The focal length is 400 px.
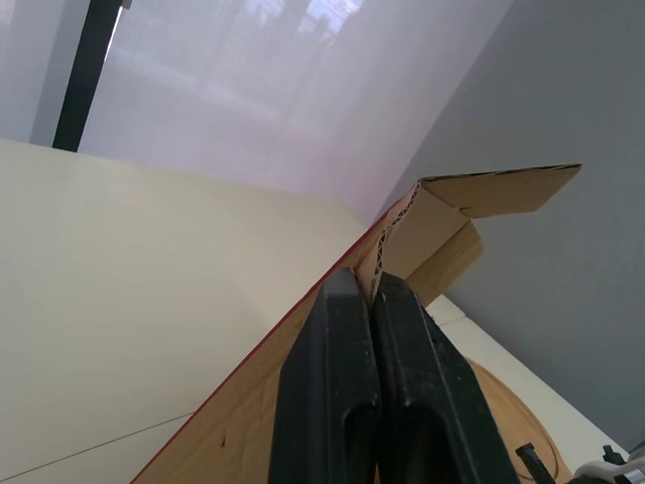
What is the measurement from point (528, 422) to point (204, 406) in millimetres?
486

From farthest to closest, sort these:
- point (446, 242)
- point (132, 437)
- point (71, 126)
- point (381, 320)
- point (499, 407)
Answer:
point (71, 126) > point (499, 407) > point (132, 437) > point (446, 242) > point (381, 320)

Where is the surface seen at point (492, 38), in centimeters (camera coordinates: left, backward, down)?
(-36.8, -85.9, -44.7)

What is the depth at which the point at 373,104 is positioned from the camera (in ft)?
2.875

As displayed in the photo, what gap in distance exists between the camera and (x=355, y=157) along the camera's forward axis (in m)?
0.933

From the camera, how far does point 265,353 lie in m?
0.118

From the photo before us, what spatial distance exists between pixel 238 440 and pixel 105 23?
0.634m

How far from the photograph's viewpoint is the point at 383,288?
0.079 m

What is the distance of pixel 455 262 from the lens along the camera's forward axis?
0.559 ft

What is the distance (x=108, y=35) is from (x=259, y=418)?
63.5 cm

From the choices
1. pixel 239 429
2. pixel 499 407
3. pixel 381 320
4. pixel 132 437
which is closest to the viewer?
pixel 381 320

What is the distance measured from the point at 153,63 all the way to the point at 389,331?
687mm

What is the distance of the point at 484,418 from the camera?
0.059 metres

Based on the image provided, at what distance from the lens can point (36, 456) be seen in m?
0.211

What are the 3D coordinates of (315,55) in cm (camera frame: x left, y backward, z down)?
(1.3, -76.6, -36.3)

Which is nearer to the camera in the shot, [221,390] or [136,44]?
[221,390]

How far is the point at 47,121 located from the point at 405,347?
2.285ft

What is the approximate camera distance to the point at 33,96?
563mm

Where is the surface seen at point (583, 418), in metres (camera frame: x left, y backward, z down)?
(-0.412, -0.626, 0.276)

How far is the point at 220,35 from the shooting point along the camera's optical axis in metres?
0.653

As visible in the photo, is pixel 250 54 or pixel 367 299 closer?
pixel 367 299

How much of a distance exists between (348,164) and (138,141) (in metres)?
0.454

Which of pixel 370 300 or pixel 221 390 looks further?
pixel 221 390
